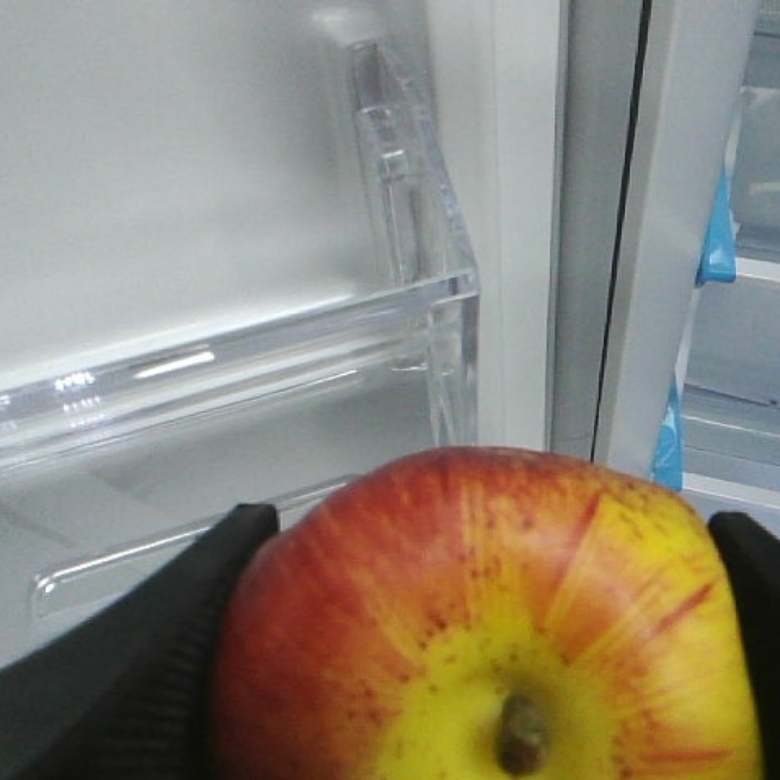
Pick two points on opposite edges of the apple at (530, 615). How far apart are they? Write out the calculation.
True size ≈ 5.9 cm
Opposite edges: (227, 615), (735, 615)
Apparent size = 735 − 227 = 508 px
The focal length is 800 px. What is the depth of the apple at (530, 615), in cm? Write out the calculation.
Depth = focal length × true size / apparent size = 800 × 5.9 / 508 = 9.3 cm
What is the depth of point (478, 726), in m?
0.084
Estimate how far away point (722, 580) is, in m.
0.097
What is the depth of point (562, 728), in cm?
8.4
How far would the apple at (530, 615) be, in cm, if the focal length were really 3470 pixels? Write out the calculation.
Depth = focal length × true size / apparent size = 3470 × 5.9 / 508 = 40.3 cm
